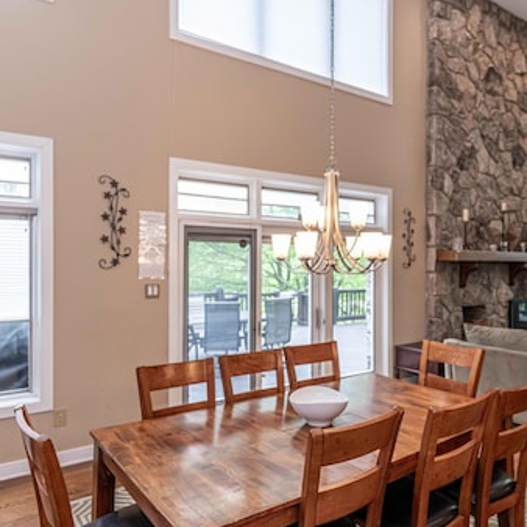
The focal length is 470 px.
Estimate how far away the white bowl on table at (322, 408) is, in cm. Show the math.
Opposite edges: (288, 401), (348, 401)
Actual size: about 28.0 cm
Size in the image = 348 - 288 = 60 px
Depth = focal length * actual size / size in the image = 470 * 28.0 / 60 = 219.3 cm
